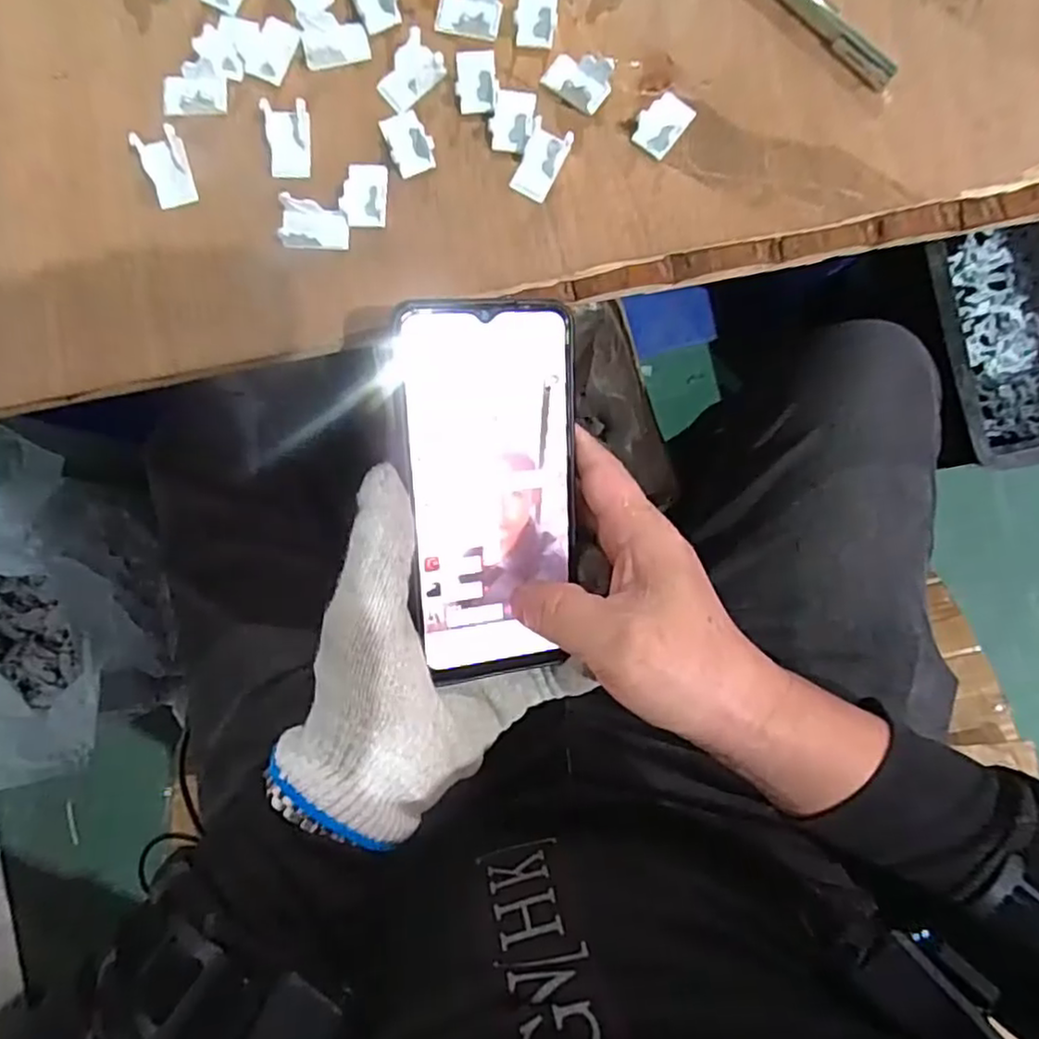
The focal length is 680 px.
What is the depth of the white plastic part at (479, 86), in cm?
32.3
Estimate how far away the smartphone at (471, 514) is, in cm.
30.2
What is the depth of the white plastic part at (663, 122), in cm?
32.3
